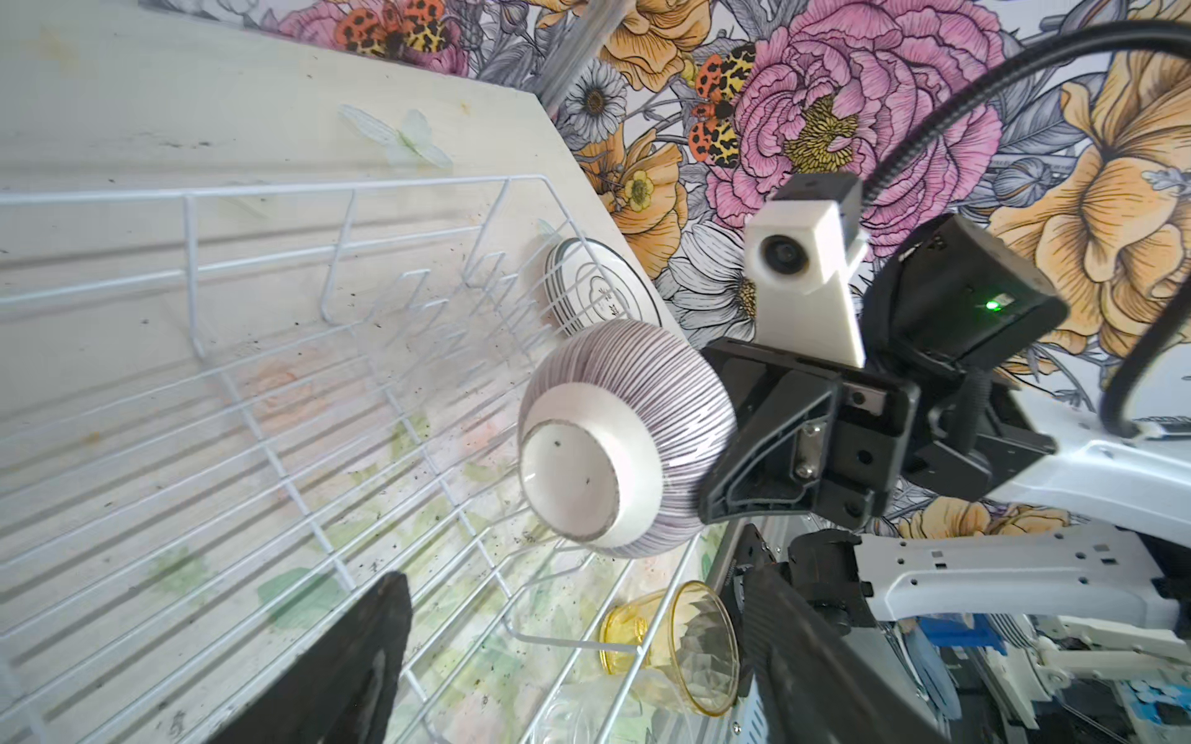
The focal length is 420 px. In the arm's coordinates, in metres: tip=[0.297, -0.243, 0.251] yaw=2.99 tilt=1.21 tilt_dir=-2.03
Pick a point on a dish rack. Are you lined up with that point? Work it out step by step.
Dish rack: at (275, 352)
Where the gripper would land, going straight down: (319, 656)
Gap right in the picture ≈ -0.083 m
Gap up in the picture ≈ 0.165 m
Picture right, in the arm's axes = (cos(yaw), sin(yaw)) = (cos(2.99), sin(2.99)) = (-0.989, 0.151)
Picture up, in the arm's axes = (-sin(yaw), cos(yaw)) = (-0.151, -0.989)
Move = gap right * picture right + gap up * picture up = -0.083 * (-0.989, 0.151) + 0.165 * (-0.151, -0.989) = (0.057, -0.176) m
New position = tip + move = (0.297, -0.243) + (0.057, -0.176) = (0.354, -0.419) m
Length of the move = sqrt(0.057^2 + (-0.176)^2) = 0.185 m
Lined up (within 0.02 m)? 0.185 >= 0.02, so no
